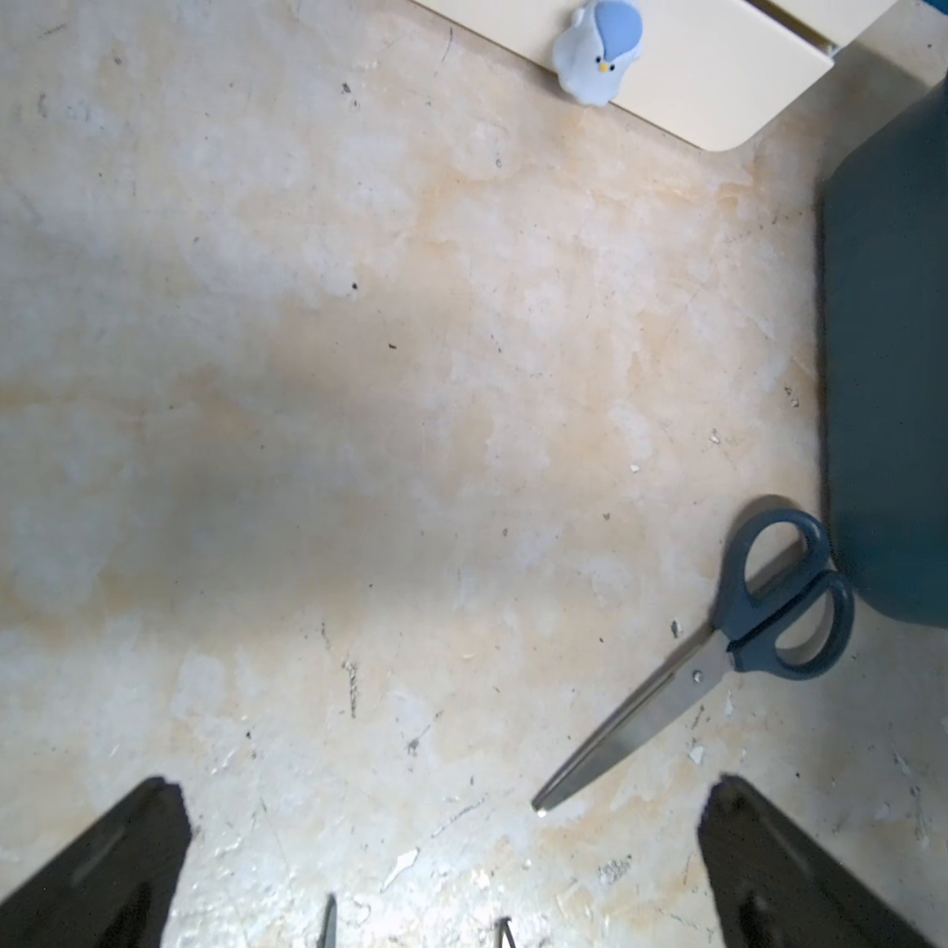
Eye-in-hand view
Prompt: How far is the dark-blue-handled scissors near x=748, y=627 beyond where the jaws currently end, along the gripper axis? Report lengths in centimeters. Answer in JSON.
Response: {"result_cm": 11.0}

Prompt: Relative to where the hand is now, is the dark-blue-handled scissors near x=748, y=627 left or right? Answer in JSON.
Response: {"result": "right"}

